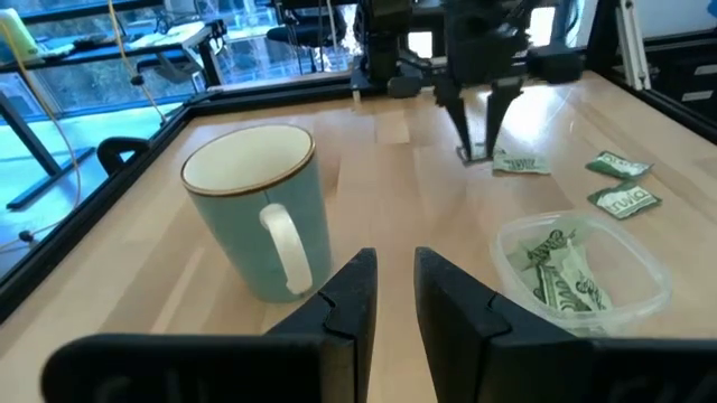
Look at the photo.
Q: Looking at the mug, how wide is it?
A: 8.0 cm
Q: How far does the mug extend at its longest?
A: 13.9 cm end to end.
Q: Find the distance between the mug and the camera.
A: Roughly 26.6 cm from the viewpoint.
